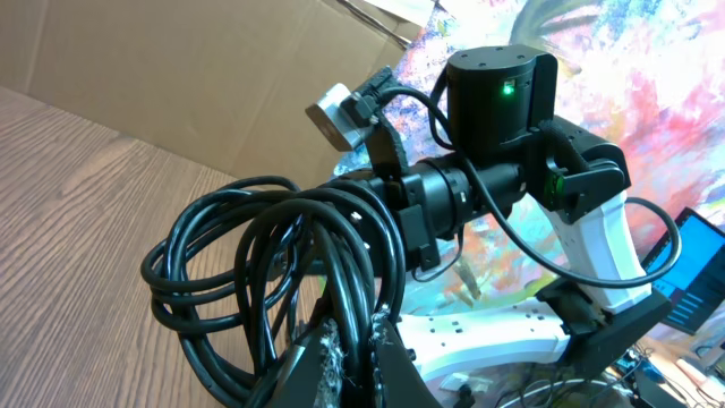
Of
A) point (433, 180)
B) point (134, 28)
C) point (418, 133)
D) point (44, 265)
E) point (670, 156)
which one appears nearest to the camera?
point (433, 180)

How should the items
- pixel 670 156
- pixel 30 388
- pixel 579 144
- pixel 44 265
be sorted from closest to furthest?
pixel 579 144, pixel 30 388, pixel 44 265, pixel 670 156

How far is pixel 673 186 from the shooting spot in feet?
3.99

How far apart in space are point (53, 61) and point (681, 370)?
7.528ft

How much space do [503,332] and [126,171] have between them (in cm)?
65.8

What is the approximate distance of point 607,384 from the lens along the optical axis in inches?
41.27

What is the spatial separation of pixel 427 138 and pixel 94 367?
2.567ft

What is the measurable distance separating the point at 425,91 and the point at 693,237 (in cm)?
108.3

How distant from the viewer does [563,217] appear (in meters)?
0.31

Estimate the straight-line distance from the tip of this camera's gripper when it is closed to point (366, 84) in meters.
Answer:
0.18

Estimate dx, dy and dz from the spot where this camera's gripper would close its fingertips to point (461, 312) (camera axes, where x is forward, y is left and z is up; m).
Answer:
(1.205, -0.347, -0.346)

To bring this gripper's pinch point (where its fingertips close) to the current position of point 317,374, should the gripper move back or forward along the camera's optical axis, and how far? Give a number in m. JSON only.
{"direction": "back", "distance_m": 0.032}

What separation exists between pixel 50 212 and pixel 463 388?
5.116ft

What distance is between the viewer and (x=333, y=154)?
34.46 inches

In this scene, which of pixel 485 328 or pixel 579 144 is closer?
pixel 579 144

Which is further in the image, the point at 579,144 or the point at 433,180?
the point at 579,144

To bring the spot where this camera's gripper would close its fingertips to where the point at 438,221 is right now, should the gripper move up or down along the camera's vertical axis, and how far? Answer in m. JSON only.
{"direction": "up", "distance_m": 0.022}

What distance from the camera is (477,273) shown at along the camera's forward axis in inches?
47.85

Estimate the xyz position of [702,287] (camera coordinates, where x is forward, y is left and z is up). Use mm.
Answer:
(1315, -1223, -298)

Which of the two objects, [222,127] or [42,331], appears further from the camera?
[222,127]

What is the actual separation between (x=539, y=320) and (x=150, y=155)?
29.08 inches

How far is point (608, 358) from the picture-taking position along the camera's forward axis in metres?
0.42

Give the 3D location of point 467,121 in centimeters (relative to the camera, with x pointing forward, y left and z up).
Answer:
(25.7, -7.2, 5.8)

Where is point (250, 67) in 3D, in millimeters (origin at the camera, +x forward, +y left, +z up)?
(740, 228, 277)

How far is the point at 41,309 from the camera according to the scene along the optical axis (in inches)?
15.28

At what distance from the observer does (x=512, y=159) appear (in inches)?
10.87

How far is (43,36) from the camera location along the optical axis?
64.2cm
